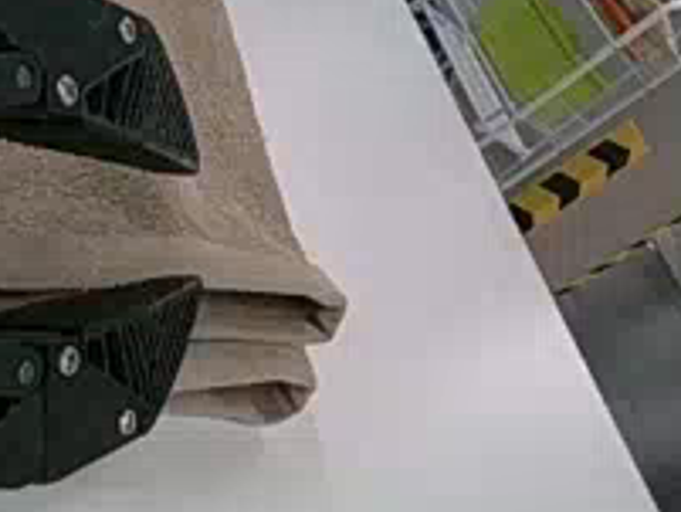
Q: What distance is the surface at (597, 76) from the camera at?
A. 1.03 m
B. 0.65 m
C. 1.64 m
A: C.
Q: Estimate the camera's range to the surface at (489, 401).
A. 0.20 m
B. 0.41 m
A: B.
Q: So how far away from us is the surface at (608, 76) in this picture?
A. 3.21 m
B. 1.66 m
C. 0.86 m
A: B.
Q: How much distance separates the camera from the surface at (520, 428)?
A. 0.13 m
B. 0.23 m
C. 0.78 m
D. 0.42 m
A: D.
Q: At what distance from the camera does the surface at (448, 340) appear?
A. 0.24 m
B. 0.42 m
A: B.
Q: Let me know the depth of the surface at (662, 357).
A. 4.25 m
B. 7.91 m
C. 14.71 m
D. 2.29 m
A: A.
